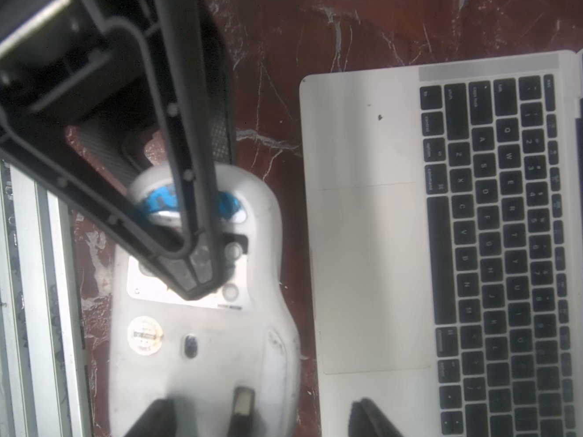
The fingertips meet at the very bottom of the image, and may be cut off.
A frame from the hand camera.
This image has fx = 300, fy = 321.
[request] How much more must the gripper move forward for its fingers to be level with the upturned mouse @ (x=201, y=350), in mm? Roughly is fine. Reply in plain English.
[reply] The remaining forward travel before the fingers are even with the upturned mouse @ (x=201, y=350) is 8 millimeters.
[request] quick check: the laptop @ (x=367, y=278) left or right of the tool tip
Reply in plain English.
[reply] Relative to the end effector, the laptop @ (x=367, y=278) falls on the right.
[request] How much farther forward along the approach axis is the laptop @ (x=367, y=278) than the fingertips, in mm? Roughly is fine. Reply in plain English.
[reply] Moving straight along its axis, the tool tip reaches the level of the laptop @ (x=367, y=278) after 137 millimeters.
[request] How far do the fingertips need to slide left or right to match up with the upturned mouse @ (x=201, y=350), in mm? Roughly is fine. Reply in plain English.
[reply] Laterally, the upturned mouse @ (x=201, y=350) lies away from the gripper tips by 19 millimeters left.
[request] gap between jaw tips and the receiver @ (x=240, y=419), in mm? Roughly is fine. Reply in plain English.
[reply] Right now, the receiver @ (x=240, y=419) is 8 millimeters from the gripper tips.
[request] Along the gripper frame's vertical axis, how far is the upturned mouse @ (x=201, y=350) from where the gripper points, in mm? Roughly is fine. Reply in plain English.
[reply] In the eye-in-hand camera, the up/down gap between the gripper's aim and the upturned mouse @ (x=201, y=350) is 18 millimeters up.
